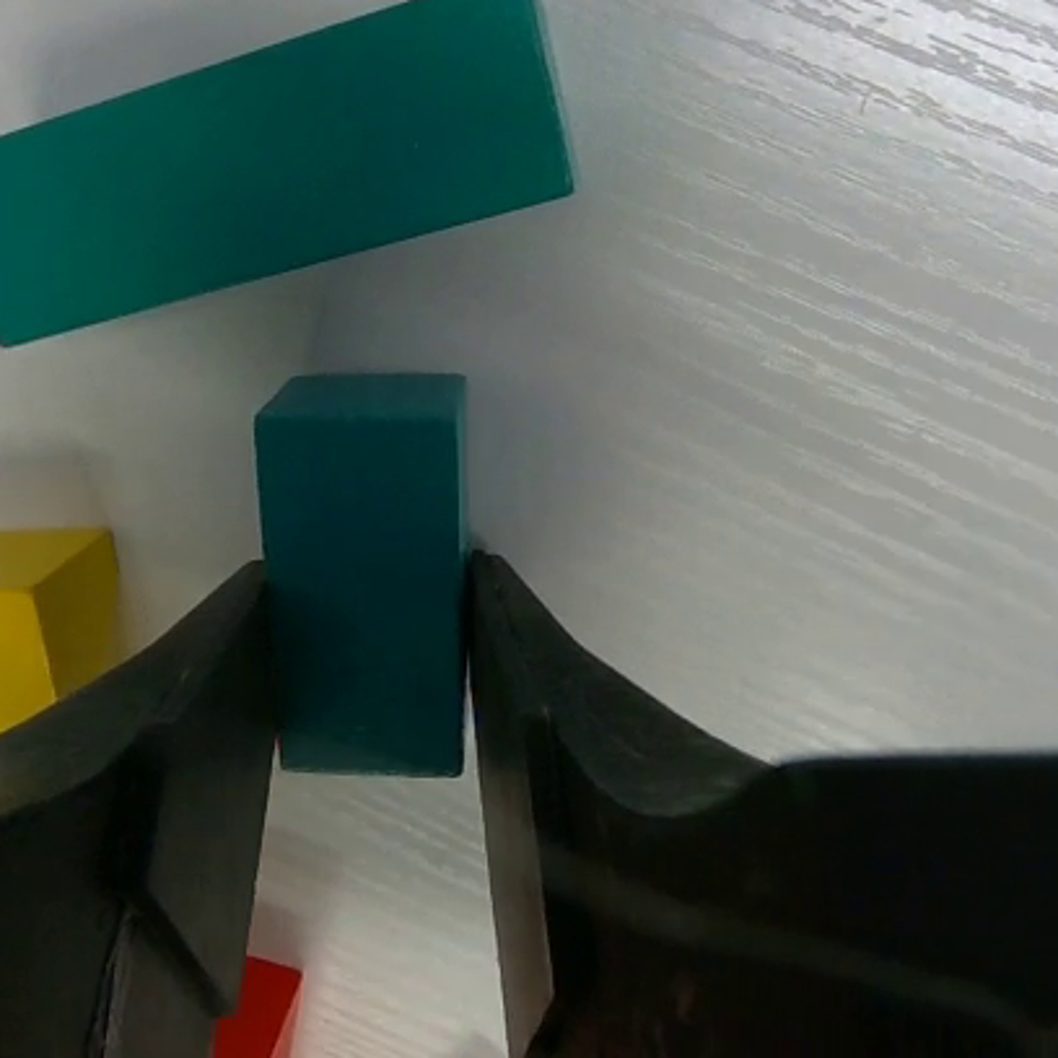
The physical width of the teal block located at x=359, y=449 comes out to 2.5 centimeters.
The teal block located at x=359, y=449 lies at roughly 12.7 centimeters from the camera.
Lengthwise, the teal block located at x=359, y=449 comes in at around 5.2 centimeters.
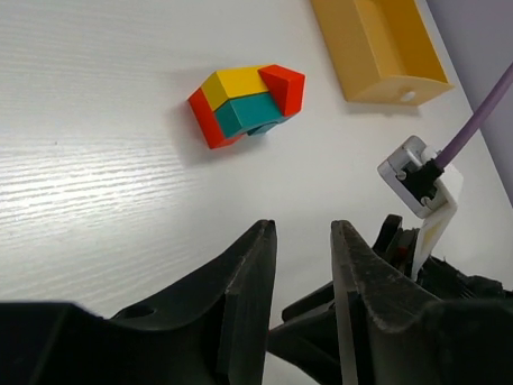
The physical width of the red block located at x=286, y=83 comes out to 3.3 centimeters.
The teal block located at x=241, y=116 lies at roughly 35.3 centimeters from the camera.
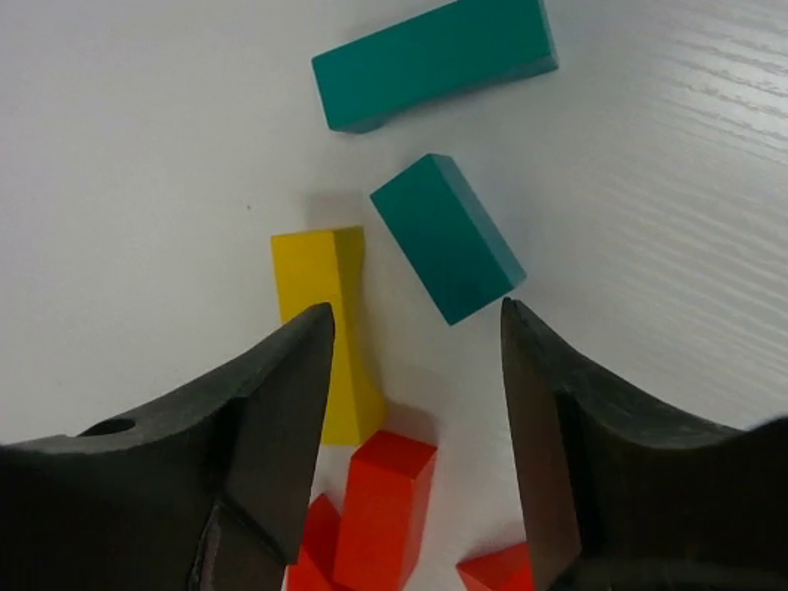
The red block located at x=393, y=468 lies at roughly 20.0 centimeters from the camera.
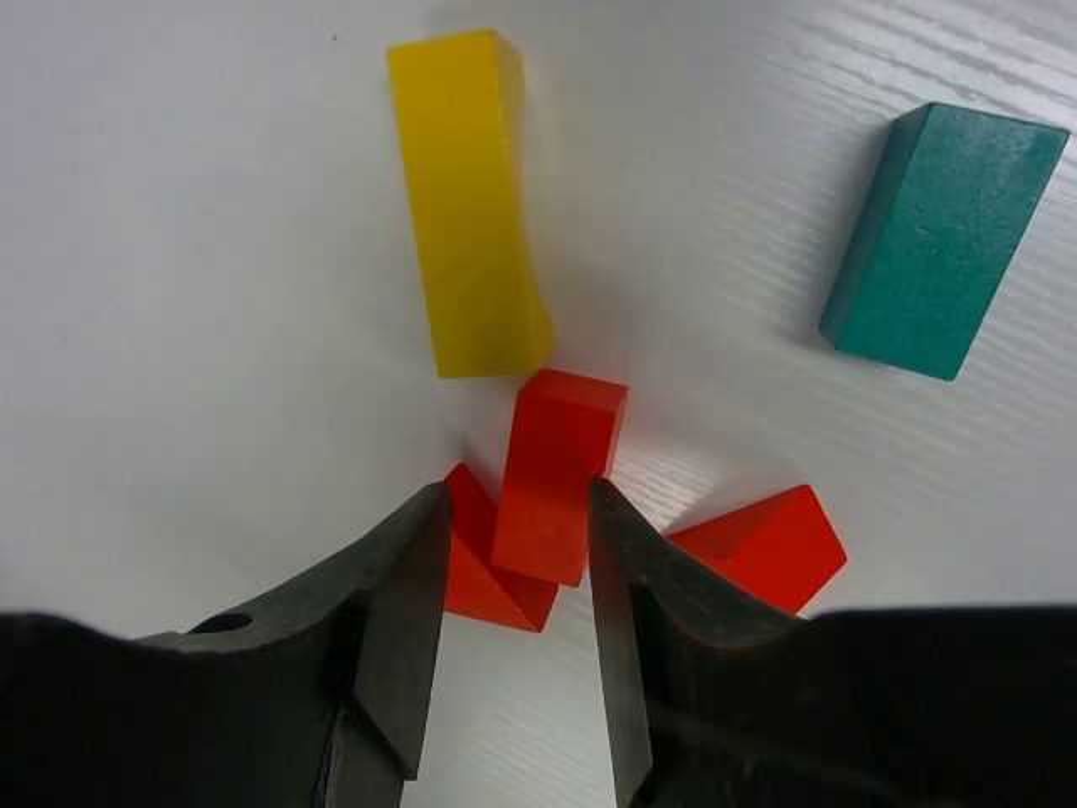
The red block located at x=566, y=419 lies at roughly 15.8 centimeters from the camera.
